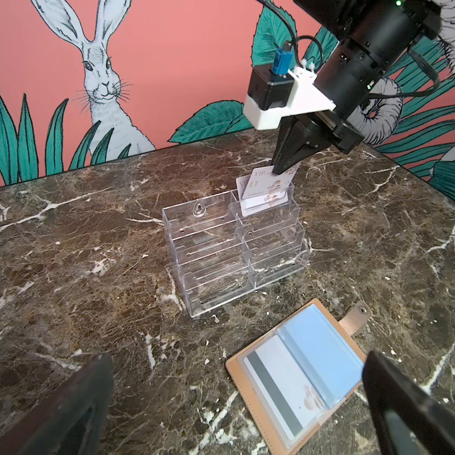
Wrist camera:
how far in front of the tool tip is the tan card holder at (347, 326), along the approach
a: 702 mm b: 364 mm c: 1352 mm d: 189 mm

d

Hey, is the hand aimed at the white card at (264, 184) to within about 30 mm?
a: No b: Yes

a

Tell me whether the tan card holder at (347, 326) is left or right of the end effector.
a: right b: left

a

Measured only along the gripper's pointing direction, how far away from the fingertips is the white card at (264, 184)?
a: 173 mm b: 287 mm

b

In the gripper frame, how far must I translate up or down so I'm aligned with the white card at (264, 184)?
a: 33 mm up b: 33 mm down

b

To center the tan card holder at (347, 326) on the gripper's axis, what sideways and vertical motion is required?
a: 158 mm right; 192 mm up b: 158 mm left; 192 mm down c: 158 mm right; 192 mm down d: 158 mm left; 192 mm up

c

